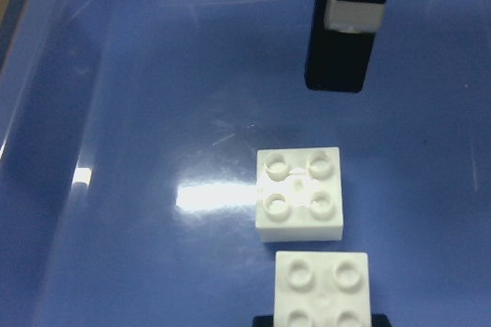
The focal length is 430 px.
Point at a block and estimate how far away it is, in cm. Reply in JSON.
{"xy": [321, 307], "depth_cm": 14.0}
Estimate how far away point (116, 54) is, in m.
0.217
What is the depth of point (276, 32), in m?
0.213
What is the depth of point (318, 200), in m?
0.155
